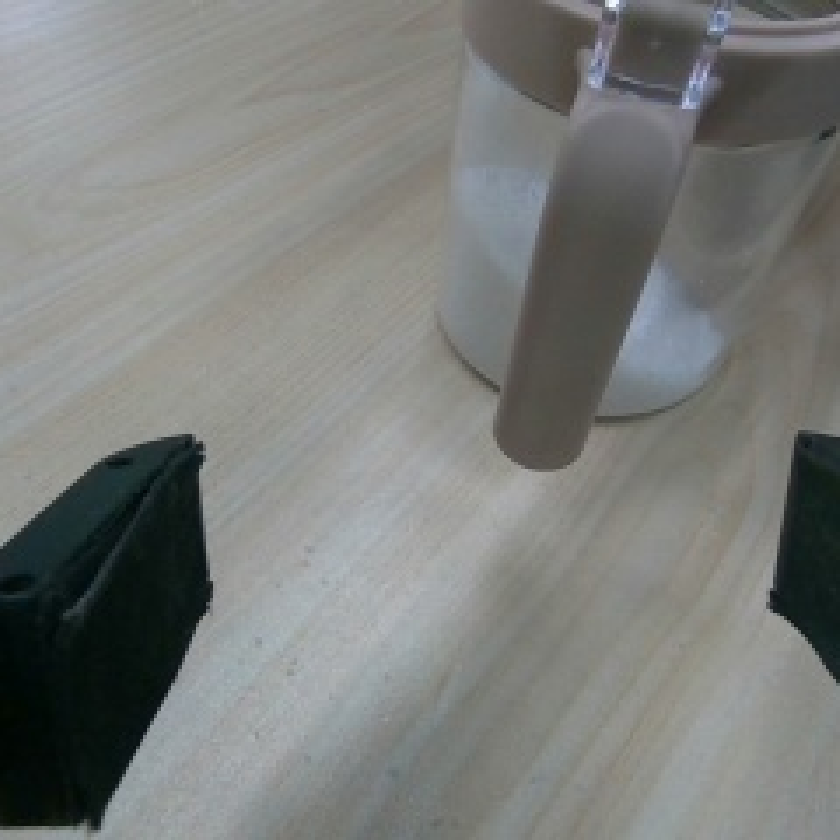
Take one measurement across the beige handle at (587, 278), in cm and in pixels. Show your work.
True span ≈ 1.8 cm
Edge pixels: (532, 261), (639, 295)
Apparent span = √((639 - 532)² + (295 - 261)²) = 112 px
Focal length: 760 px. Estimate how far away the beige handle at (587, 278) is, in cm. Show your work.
Distance = focal length · true span / apparent span = 760 · 1.8 / 112 = 12.2 cm
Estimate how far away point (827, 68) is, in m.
0.12
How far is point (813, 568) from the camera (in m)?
0.09
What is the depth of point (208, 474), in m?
0.17
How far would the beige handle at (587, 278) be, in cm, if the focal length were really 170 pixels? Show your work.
Distance = focal length · true span / apparent span = 170 · 1.8 / 112 = 2.7 cm
